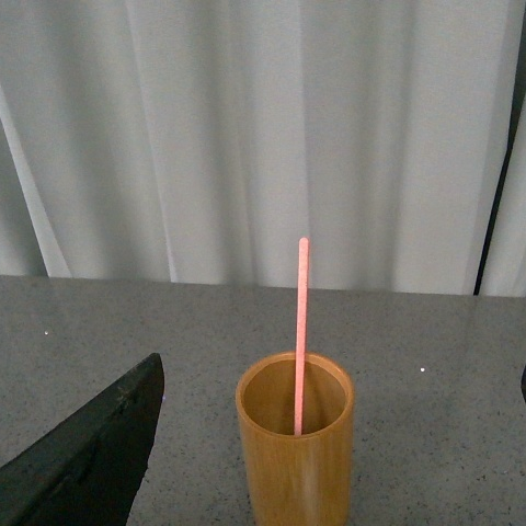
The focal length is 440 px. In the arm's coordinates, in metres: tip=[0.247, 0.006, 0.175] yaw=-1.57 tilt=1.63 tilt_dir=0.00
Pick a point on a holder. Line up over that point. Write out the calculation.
Holder: at (296, 449)
Going straight down, the gripper lands: below the image
Error right in the image ≈ -0.014 m
Error up in the image ≈ 0.110 m
Image right, in the arm's axes = (cos(yaw), sin(yaw)) = (cos(-1.57), sin(-1.57)) = (0.001, -1.000)
Image up, in the arm's axes = (-sin(yaw), cos(yaw)) = (1.000, 0.001)
Move = error right · image right + error up · image up = -0.014 · (0.001, -1.000) + 0.110 · (1.000, 0.001) = (0.110, 0.014) m
Target = tip + move = (0.247, 0.006) + (0.110, 0.014) = (0.357, 0.020) m
Length of the move = √(0.110² + 0.014²) = 0.111 m
Lined up before the move (within 0.02 m)? 0.111 ≥ 0.02, so no
